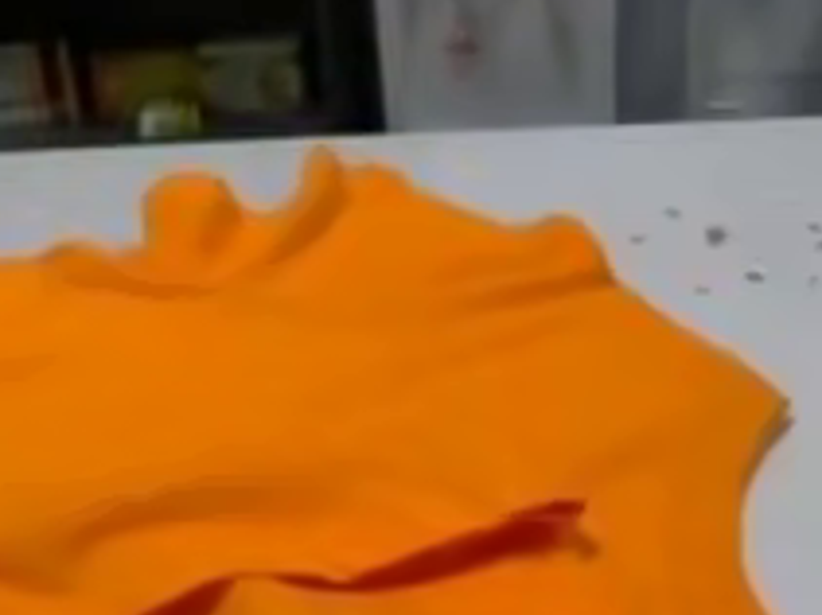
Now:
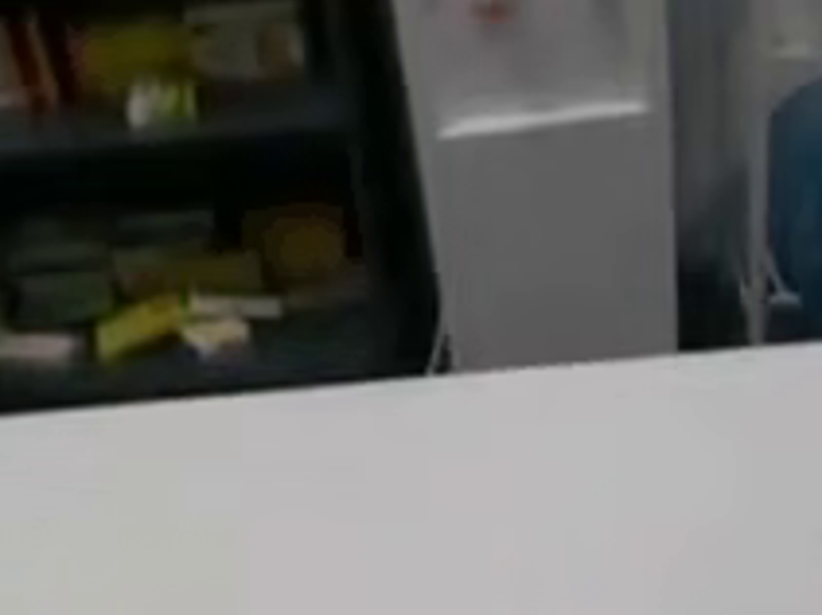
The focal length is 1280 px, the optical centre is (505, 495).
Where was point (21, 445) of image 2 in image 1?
[36, 159]
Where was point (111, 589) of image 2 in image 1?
[93, 214]
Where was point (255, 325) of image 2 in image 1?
hidden
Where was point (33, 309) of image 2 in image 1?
hidden
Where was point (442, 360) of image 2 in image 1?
hidden
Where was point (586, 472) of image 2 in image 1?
[438, 169]
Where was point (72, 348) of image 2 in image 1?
hidden
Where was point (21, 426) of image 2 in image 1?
[37, 151]
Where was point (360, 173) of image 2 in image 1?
hidden
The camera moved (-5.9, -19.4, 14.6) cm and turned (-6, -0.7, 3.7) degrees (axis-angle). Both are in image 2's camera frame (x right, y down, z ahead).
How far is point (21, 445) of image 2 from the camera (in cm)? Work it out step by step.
Match in image 1: (36, 159)
Lens distortion: small
With the camera's turn undone = (36, 159) rotated by (6, 0.7, -3.7) degrees = (13, 45)
Parallax in y = 45 - 445 = -400 px
Pixels from centre = 45 - 495 = -450 px
Depth = (focal length * move down - pixels from centre * move ahead) / parallax = (1280 * (-19.4) - (-450) * 14.6) / (-400) = (-24832 - (-6570)) / (-400) = -18262 / (-400) = 45.7 cm
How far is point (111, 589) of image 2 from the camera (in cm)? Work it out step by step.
Match in image 1: (93, 214)
Lens distortion: small
With the camera's turn undone = (93, 214) rotated by (6, 0.7, -3.7) degrees = (77, 99)
Parallax in y = 99 - 589 = -490 px
Pixels from centre = 99 - 495 = -396 px
Depth = (focal length * move down - pixels from centre * move ahead) / parallax = (1280 * (-19.4) - (-396) * 14.6) / (-490) = (-24832 - (-5781.6)) / (-490) = -19050.4 / (-490) = 38.9 cm
